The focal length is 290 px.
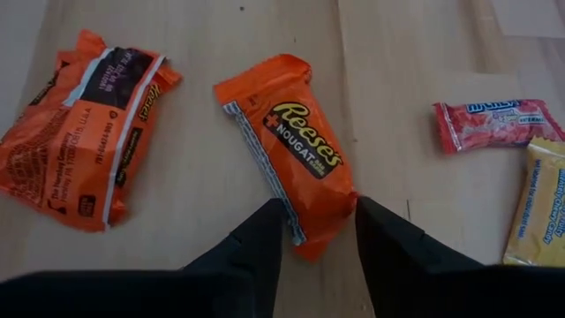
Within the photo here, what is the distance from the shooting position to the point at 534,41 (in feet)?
0.52

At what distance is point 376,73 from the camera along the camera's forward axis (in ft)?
0.46

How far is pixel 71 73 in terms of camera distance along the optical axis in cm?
10.6

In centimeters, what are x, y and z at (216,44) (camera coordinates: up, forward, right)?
(5.4, 13.4, -3.2)

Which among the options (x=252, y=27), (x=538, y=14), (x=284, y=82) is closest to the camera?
(x=284, y=82)

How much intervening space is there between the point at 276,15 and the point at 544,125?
0.14m

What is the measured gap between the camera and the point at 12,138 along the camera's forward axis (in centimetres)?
9.4

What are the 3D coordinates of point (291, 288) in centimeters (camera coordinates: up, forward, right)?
(-4.7, 10.5, 0.2)

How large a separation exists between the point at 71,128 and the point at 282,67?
81mm

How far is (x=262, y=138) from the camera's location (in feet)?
0.36

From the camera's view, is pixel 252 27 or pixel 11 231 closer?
pixel 11 231

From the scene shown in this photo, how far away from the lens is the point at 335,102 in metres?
0.13

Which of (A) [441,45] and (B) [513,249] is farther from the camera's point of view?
(A) [441,45]

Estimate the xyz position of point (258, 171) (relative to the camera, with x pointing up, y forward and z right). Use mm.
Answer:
(-5, 117, -11)

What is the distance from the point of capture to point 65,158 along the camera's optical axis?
9.1 centimetres

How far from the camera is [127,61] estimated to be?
10.7 centimetres

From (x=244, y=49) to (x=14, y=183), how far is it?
101 millimetres

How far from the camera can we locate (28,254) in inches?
3.89

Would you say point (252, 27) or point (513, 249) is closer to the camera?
point (513, 249)

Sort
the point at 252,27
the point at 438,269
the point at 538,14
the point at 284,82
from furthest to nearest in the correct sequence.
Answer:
the point at 538,14
the point at 252,27
the point at 284,82
the point at 438,269

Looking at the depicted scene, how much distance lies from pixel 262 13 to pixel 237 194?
0.302 feet

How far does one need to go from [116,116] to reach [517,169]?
0.17 meters
